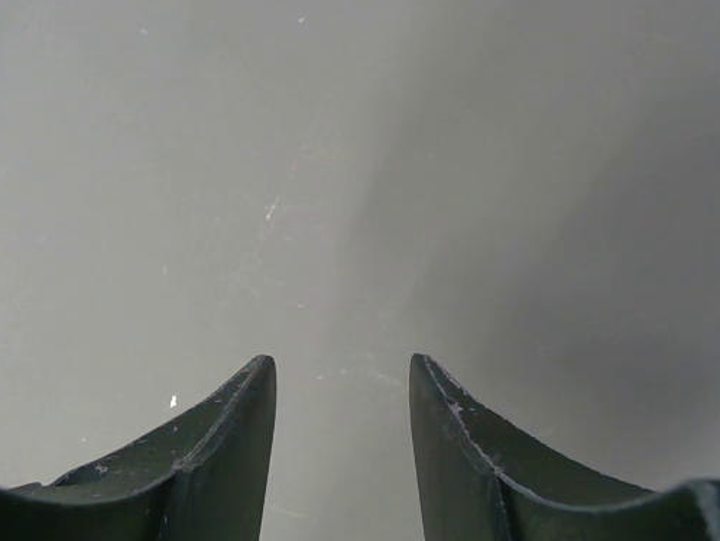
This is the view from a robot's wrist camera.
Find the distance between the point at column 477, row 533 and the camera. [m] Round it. 0.07 m.
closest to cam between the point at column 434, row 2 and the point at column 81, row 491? The point at column 81, row 491.
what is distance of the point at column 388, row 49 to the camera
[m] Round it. 0.19 m.
